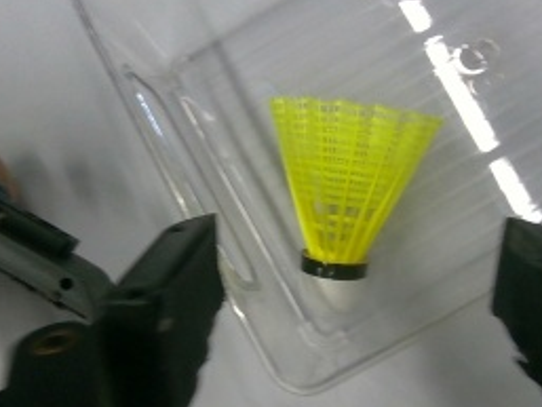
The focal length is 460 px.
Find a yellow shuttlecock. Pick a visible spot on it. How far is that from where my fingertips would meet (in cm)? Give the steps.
Where the fingertips would meet: pixel (347, 249), depth ~ 11.2 cm
Yellow shuttlecock: pixel (351, 192), depth ~ 16.3 cm
Ahead = object depth - fingertip depth = 16.3 - 11.2 = 5.1 cm
Right of the fingertips ~ 0.5 cm
Down from the fingertips ~ -1.7 cm
Total distance = sqrt(ahead**2 + right**2 + down**2) = sqrt(5.1**2 + 0.5**2 + (-1.7)**2) = 5.4 cm
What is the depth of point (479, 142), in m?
0.20
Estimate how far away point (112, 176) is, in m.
0.22
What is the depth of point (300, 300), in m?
0.20
